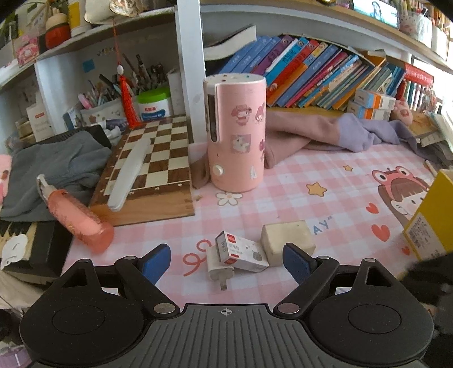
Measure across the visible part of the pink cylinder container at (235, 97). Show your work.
Actual size ≈ 7.5 cm
Opposite edges: (207, 132), (264, 132)
Apparent size = 264 - 207 = 57 px
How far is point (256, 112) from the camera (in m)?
0.240
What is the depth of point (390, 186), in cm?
31.3
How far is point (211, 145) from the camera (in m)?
0.278
